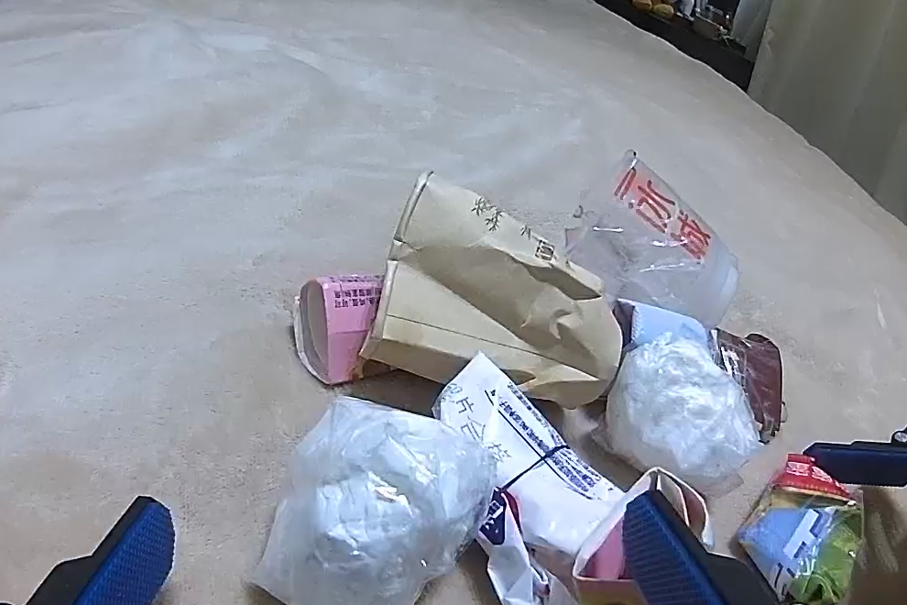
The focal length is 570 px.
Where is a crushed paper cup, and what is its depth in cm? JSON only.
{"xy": [335, 308], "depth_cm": 18.5}
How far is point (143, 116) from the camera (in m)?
0.313
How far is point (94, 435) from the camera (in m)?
0.151
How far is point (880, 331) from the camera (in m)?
0.337
